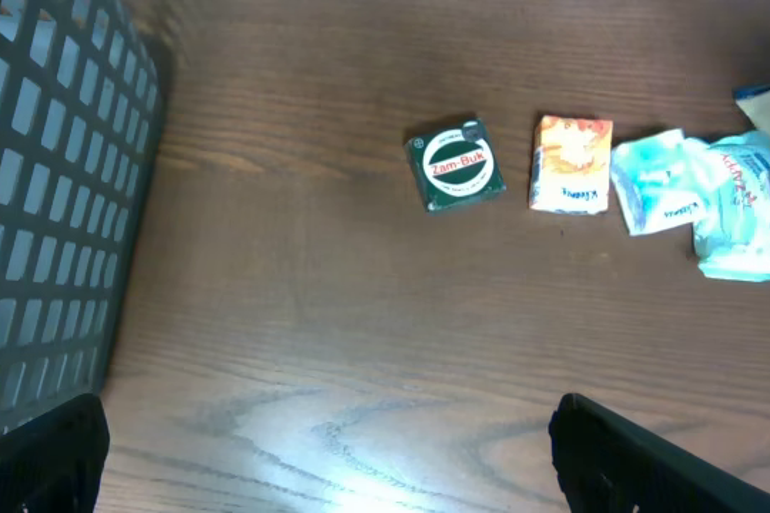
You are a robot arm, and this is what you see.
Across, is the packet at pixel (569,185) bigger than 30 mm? Yep.
